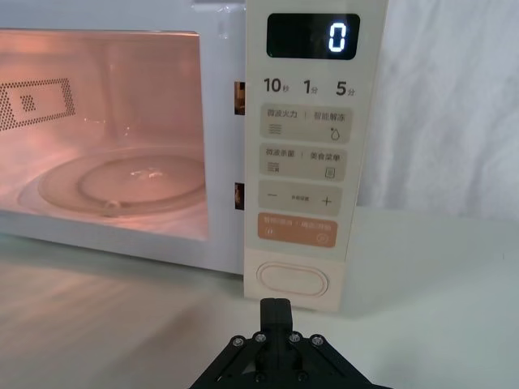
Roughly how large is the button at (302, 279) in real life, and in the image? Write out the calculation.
True size: about 5.8 cm
Edge pixels: (256, 274), (327, 283)
Size in the image = sqrt((327 - 256)^2 + (283 - 274)^2) = 72 px
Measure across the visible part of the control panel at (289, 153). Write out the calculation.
True size: about 7.7 cm
Edge pixels: (246, 153), (362, 155)
Size in the image = sqrt((362 - 246)^2 + (155 - 153)^2) = 116 px
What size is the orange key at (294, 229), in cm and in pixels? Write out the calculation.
True size: about 5.8 cm
Edge pixels: (257, 225), (336, 234)
Size in the image = sqrt((336 - 257)^2 + (234 - 225)^2) = 80 px
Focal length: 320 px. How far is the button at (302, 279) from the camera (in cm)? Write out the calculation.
Distance from the camera = focal length * true size / size in the image = 320 * 5.8 / 72 = 25.8 cm
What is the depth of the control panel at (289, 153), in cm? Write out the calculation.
Distance from the camera = focal length * true size / size in the image = 320 * 7.7 / 116 = 21.2 cm
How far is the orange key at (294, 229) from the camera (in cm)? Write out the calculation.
Distance from the camera = focal length * true size / size in the image = 320 * 5.8 / 80 = 23.2 cm
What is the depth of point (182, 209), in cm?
34.5
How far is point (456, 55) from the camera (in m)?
0.442
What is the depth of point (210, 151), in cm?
22.9
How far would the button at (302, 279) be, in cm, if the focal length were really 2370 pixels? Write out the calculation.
Distance from the camera = focal length * true size / size in the image = 2370 * 5.8 / 72 = 190.9 cm
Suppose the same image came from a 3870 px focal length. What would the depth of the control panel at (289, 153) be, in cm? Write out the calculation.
Distance from the camera = focal length * true size / size in the image = 3870 * 7.7 / 116 = 256.9 cm
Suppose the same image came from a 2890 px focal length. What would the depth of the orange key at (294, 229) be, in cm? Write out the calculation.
Distance from the camera = focal length * true size / size in the image = 2890 * 5.8 / 80 = 209.5 cm
